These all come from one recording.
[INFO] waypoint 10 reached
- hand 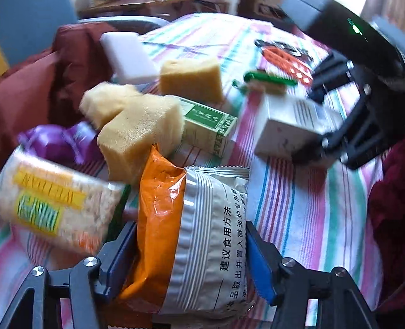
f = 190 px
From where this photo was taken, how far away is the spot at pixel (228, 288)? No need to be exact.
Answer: 7 centimetres
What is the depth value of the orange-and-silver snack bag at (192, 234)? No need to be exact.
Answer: 8 centimetres
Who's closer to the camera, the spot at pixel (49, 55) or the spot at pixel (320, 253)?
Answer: The spot at pixel (320, 253)
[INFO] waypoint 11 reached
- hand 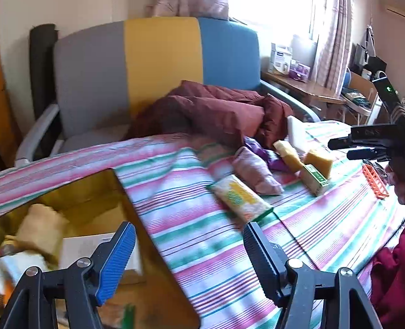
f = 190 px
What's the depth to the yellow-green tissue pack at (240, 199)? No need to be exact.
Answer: 29 centimetres
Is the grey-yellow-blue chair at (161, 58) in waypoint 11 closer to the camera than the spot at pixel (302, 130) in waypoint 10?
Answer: No
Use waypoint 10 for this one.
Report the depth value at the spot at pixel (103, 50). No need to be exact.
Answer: 21 centimetres
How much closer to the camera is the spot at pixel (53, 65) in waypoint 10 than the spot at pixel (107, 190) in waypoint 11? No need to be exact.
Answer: 12 centimetres
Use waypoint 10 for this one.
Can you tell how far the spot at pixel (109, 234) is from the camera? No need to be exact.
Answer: 10 centimetres
